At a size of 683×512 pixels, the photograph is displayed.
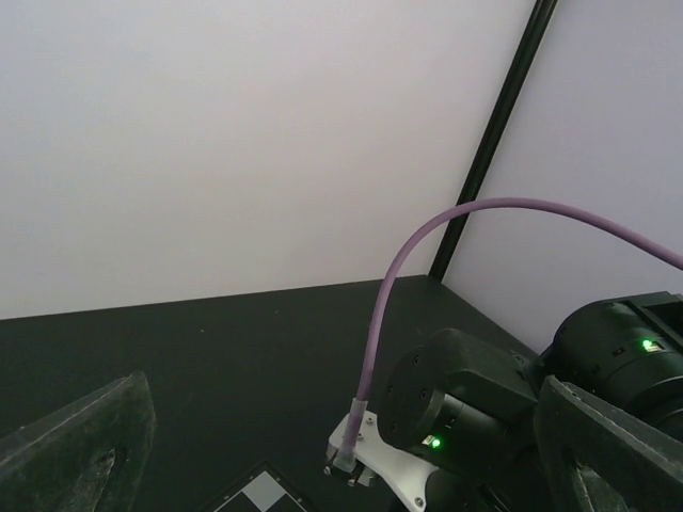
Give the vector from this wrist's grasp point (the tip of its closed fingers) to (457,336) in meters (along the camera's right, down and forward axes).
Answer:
(0.060, 0.008, 0.126)

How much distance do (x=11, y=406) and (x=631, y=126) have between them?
0.992 m

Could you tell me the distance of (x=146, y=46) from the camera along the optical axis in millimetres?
511

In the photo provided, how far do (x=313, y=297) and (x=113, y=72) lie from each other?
1.574ft

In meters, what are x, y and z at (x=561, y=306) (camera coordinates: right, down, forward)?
(0.441, 0.096, 0.841)

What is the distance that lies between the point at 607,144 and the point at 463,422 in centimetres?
75.8

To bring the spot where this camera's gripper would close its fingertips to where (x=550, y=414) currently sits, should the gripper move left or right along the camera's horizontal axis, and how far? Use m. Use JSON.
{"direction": "right", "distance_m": 0.044}

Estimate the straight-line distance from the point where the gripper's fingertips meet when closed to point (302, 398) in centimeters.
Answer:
50.0

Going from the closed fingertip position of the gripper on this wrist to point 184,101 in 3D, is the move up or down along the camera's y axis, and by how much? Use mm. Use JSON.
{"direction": "up", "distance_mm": 247}

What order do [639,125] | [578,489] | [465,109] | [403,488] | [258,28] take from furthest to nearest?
1. [465,109]
2. [639,125]
3. [258,28]
4. [403,488]
5. [578,489]

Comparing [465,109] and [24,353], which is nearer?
[24,353]

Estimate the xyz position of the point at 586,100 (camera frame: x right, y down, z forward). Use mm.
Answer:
(462, -301, 787)

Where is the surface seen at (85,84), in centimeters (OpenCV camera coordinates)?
(-30.9, -21.0, 49.8)

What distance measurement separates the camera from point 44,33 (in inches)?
17.91

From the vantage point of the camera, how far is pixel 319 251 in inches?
32.97

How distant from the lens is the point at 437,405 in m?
0.207

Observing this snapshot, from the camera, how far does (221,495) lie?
405 millimetres

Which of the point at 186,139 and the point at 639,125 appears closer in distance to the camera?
the point at 186,139

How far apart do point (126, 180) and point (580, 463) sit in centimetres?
62.2

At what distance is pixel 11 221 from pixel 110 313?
175mm

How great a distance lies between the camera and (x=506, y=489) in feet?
0.717

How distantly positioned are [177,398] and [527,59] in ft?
2.947

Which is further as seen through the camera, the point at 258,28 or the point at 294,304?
the point at 294,304

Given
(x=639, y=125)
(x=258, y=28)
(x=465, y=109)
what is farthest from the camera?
(x=465, y=109)

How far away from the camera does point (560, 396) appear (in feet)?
0.276

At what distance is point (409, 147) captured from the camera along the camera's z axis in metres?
0.835

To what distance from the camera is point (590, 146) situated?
0.785m
